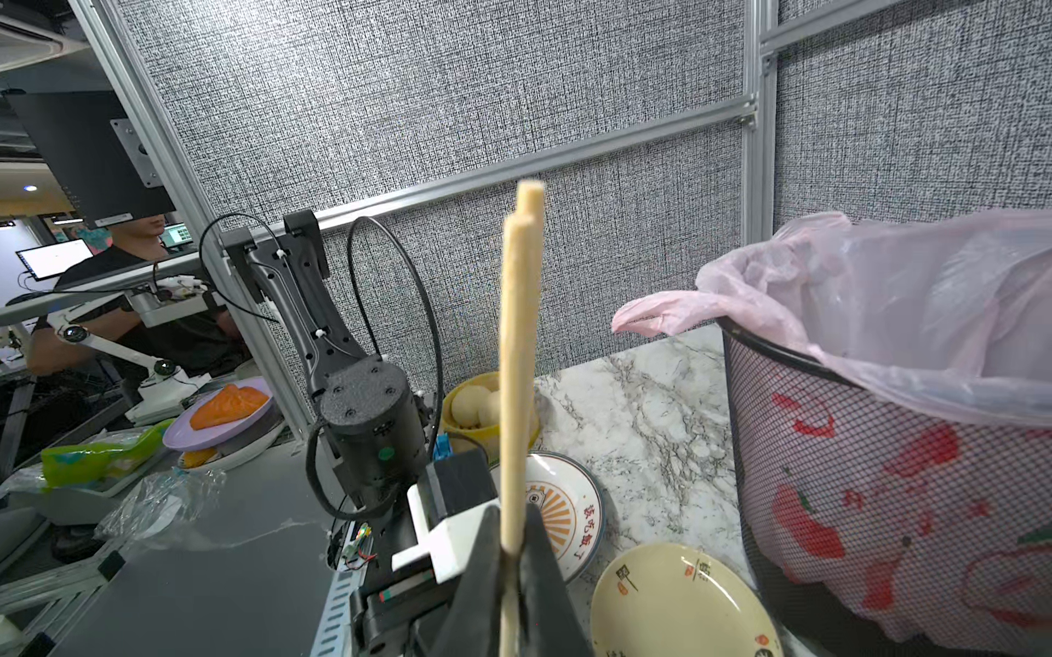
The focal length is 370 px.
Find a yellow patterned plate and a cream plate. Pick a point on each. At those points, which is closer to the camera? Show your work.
Yellow patterned plate: pixel (560, 484), depth ≈ 50.6 cm
Cream plate: pixel (674, 605), depth ≈ 35.3 cm
Compare the depths: 35.3 < 50.6
Closer to the camera: cream plate
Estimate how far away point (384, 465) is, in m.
0.238
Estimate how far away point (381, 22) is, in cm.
59.4
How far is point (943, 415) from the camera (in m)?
0.162
